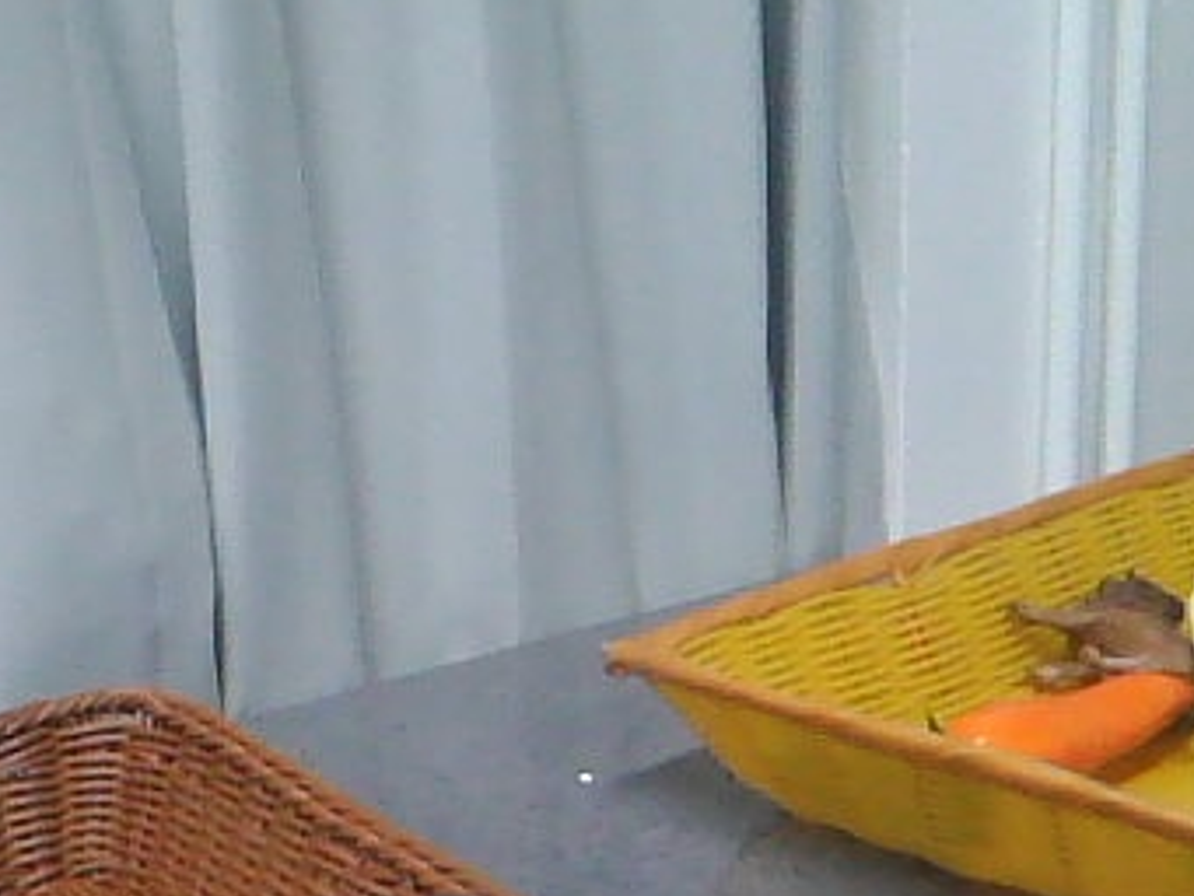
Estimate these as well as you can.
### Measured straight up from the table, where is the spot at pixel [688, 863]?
Its height is 0.0 inches.

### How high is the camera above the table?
It's 10.2 inches up.

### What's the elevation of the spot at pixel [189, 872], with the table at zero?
It's 1.1 inches up.

